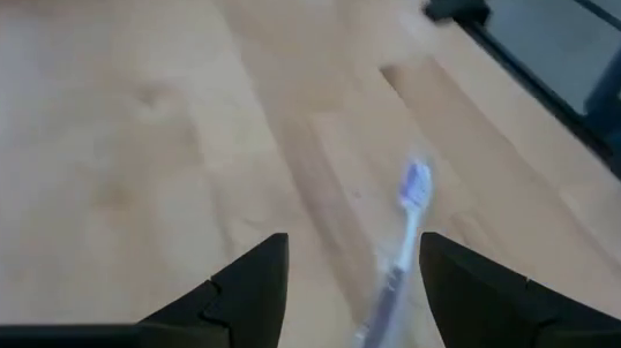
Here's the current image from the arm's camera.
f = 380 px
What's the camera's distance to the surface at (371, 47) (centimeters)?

30.5

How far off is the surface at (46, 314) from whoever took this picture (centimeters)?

17.9

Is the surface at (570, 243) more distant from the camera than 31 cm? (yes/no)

No.

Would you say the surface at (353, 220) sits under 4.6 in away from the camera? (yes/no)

No.

